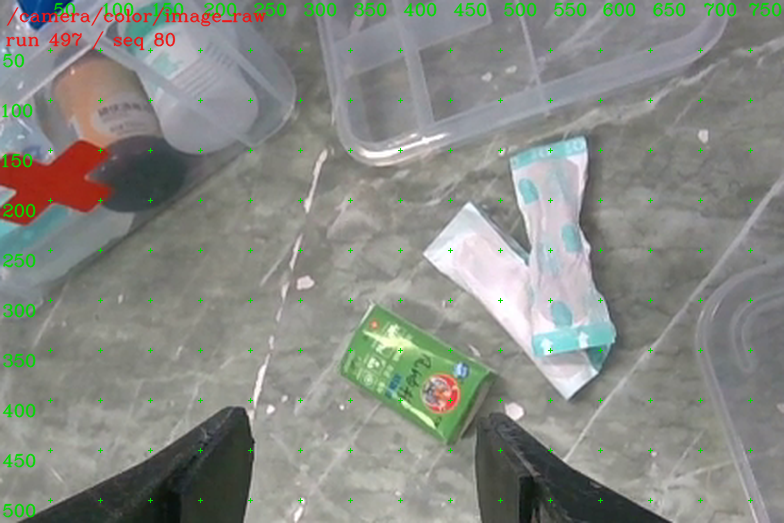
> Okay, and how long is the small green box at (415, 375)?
5.8 cm
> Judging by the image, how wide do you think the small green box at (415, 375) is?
3.3 cm
